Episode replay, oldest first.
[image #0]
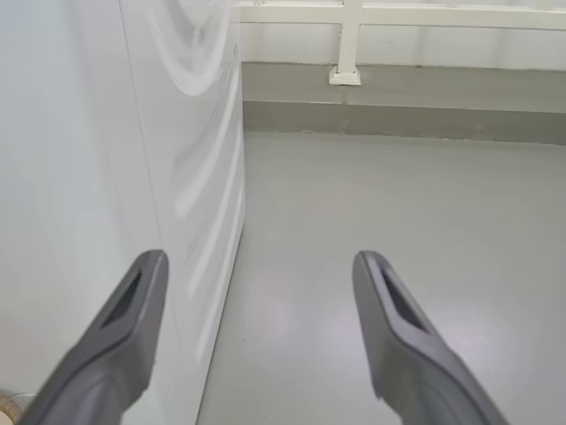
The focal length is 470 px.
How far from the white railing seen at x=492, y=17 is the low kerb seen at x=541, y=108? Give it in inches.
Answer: 8.9 inches
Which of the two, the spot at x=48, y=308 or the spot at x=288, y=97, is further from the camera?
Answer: The spot at x=288, y=97
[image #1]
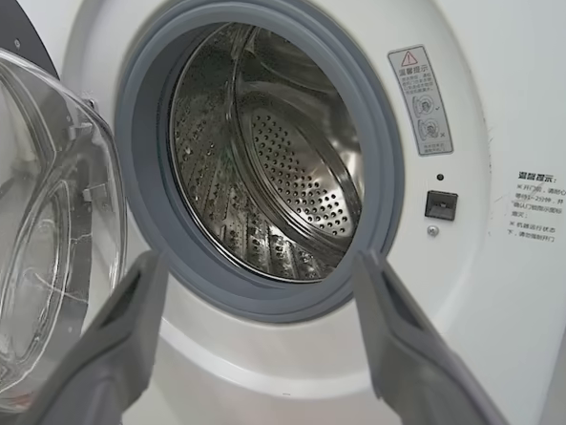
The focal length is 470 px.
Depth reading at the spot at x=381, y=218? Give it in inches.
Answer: 15.7 inches
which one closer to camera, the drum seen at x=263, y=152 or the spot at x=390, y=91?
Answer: The spot at x=390, y=91
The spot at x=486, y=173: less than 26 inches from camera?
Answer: Yes
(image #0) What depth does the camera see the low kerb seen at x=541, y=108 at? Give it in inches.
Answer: 41.2 inches
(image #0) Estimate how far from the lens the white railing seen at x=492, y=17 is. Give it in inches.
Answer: 42.1 inches
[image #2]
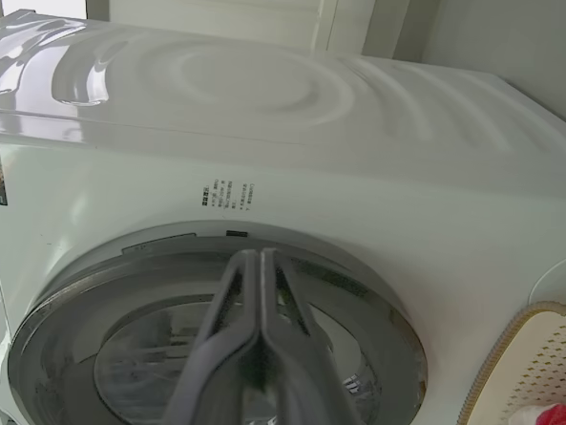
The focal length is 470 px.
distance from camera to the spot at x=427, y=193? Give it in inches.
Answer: 17.5 inches
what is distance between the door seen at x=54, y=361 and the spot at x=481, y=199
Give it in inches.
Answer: 18.2 inches
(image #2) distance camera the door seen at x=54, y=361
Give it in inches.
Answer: 18.8 inches
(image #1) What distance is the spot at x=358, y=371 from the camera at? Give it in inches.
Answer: 17.9 inches
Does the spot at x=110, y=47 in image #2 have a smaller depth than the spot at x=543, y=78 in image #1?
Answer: No
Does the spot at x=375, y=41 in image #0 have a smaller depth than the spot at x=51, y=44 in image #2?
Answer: No
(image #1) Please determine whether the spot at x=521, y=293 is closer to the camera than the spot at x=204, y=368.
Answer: Yes
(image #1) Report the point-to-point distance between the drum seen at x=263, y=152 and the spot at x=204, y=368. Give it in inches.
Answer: 17.4 inches
